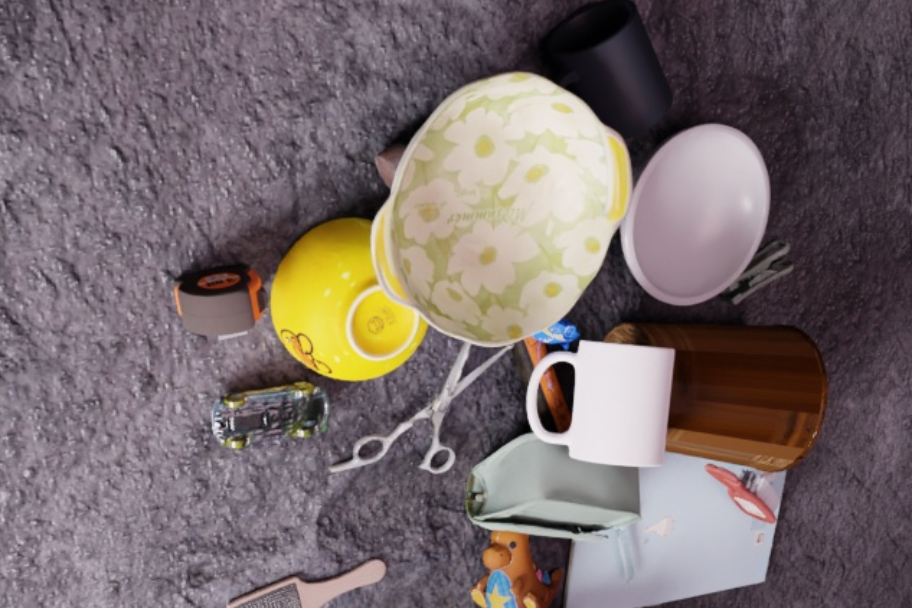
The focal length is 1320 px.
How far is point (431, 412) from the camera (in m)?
1.026
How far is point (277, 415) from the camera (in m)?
0.954
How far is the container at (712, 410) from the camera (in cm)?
113.9
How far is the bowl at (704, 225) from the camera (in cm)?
109.6
